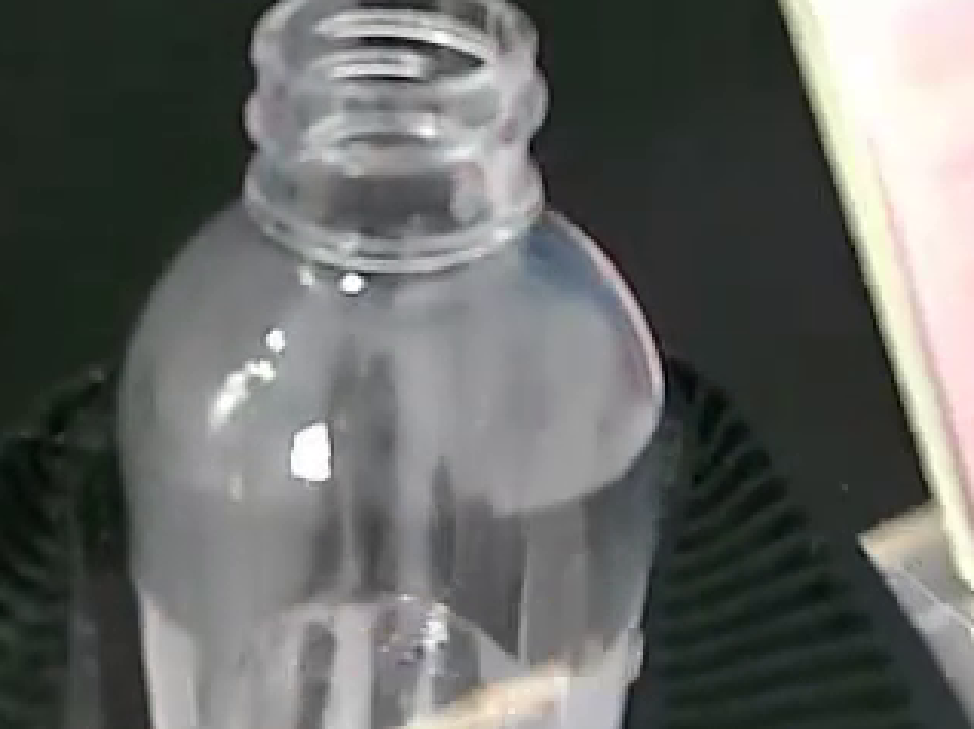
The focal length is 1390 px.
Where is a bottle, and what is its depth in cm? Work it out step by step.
Pixel: (396, 464)
Opposite edges: (127, 473), (666, 473)
Size in pixels = 666 − 127 = 539 px
Real size ≈ 4.5 cm
Distance from the camera = focal length × real size / size in pixels = 1390 × 4.5 / 539 = 11.6 cm
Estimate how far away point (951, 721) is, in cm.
8.7
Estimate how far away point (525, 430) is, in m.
0.110
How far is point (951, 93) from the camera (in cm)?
26.1
